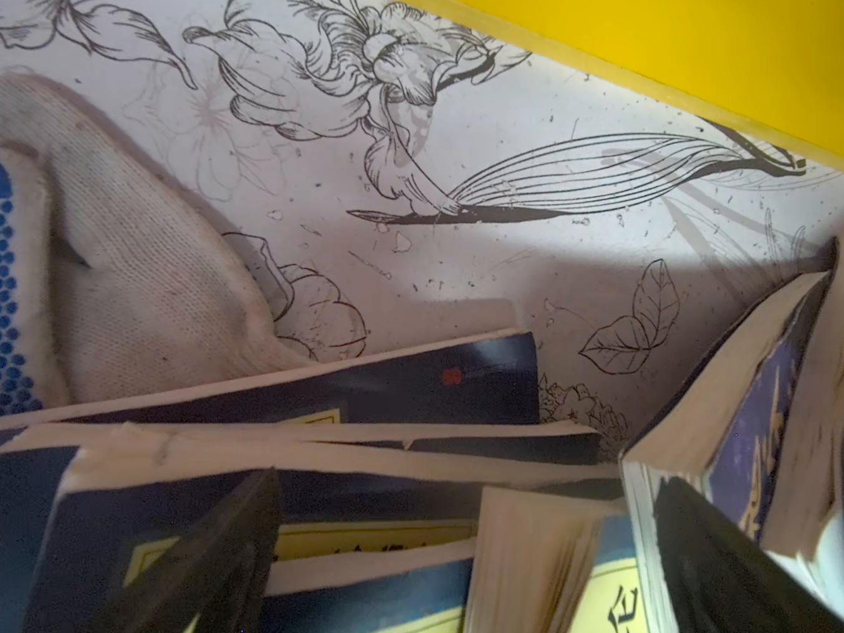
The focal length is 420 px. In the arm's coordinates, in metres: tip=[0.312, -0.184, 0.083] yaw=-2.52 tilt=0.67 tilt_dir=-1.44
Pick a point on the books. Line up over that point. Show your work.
Books: at (383, 381)
Where the gripper would land: (420, 456)
Gap right in the image ≈ -0.007 m
Gap up in the image ≈ 0.017 m
Image right, in the arm's axes = (cos(yaw), sin(yaw)) = (cos(-2.52), sin(-2.52)) = (-0.813, -0.582)
Image up, in the arm's axes = (-sin(yaw), cos(yaw)) = (0.582, -0.813)
Move = gap right · image right + gap up · image up = -0.007 · (-0.813, -0.582) + 0.017 · (0.582, -0.813) = (0.016, -0.010) m
Goal = tip + move = (0.312, -0.184) + (0.016, -0.010) = (0.328, -0.194) m
Distance to move = √(0.016² + (-0.010)²) = 0.019 m
Lined up already (within 0.02 m)? 0.019 < 0.02, so yes
